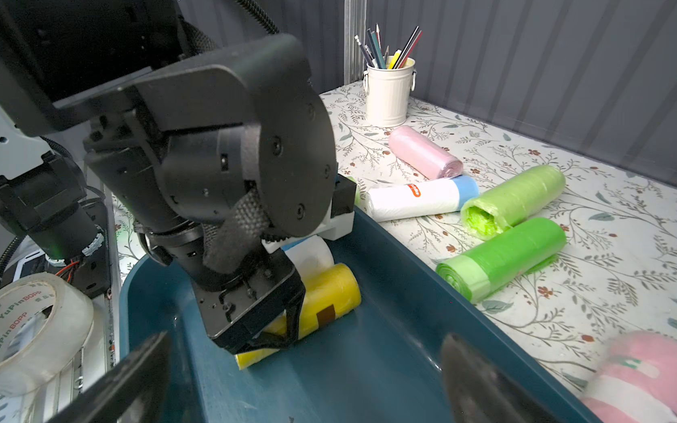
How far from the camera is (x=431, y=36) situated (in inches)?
25.64

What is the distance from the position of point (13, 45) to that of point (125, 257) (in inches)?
14.22

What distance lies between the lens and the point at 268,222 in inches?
3.57

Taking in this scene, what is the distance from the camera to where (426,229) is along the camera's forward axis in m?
0.39

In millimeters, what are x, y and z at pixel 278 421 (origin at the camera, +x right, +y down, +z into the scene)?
(-52, 164, 233)

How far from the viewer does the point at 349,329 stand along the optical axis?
0.944 feet

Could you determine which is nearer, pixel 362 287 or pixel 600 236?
pixel 362 287

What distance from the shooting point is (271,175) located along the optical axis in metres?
0.09

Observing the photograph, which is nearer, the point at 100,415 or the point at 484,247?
the point at 100,415

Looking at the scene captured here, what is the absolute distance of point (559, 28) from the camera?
483mm

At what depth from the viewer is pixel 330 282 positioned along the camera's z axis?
0.27 metres

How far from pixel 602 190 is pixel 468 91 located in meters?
0.31

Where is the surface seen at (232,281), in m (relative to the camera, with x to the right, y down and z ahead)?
(-0.070, 0.043, 0.173)

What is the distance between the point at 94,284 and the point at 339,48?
0.82 m

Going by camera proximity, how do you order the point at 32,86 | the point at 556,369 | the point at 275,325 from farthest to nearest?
the point at 556,369 → the point at 275,325 → the point at 32,86

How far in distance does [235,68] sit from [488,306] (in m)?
0.33

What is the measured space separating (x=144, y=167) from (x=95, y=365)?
0.909 ft

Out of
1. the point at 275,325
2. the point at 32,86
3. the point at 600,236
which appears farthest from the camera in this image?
the point at 600,236

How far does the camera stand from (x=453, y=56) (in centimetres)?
63.2

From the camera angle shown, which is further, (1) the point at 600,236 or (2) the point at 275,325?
(1) the point at 600,236

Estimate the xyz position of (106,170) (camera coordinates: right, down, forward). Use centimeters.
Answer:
(-10.5, -1.7, 11.1)

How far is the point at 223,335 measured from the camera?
0.16 m

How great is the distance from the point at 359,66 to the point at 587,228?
690mm
